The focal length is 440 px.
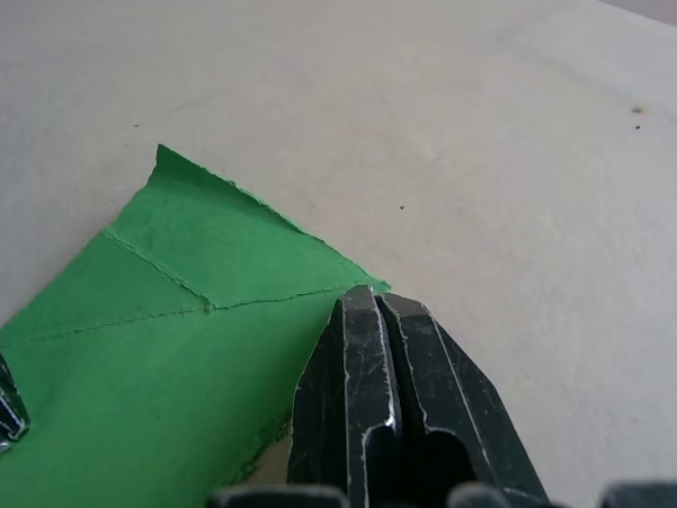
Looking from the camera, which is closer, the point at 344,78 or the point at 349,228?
the point at 349,228

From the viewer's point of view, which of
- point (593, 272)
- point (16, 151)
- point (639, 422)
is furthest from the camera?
point (16, 151)

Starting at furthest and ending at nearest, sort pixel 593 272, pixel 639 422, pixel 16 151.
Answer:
pixel 16 151 > pixel 593 272 > pixel 639 422

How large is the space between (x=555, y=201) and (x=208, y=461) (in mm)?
107

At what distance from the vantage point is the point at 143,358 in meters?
0.101

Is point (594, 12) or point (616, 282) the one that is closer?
point (616, 282)

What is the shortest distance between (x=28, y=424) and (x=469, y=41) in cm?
18.4

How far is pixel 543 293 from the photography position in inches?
4.06

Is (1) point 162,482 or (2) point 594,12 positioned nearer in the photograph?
(1) point 162,482

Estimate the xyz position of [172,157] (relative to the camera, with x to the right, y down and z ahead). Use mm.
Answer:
(-53, -31, 139)

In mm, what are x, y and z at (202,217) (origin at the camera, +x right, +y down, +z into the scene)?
(-39, -10, 126)

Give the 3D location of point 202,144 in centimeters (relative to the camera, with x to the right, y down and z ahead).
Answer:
(-4.5, -3.6, 14.5)

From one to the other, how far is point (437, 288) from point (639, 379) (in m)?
0.046

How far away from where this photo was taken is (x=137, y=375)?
9.9 centimetres

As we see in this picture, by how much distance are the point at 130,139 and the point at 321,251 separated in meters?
0.087

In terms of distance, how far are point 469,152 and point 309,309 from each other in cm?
7.0

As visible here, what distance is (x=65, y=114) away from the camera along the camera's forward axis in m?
0.168

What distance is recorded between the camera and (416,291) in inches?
4.19

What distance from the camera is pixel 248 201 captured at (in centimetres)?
13.0

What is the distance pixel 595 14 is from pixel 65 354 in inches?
8.69

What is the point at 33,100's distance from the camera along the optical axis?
17.7 cm

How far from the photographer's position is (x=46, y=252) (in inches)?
5.00

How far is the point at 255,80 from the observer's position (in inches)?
6.56
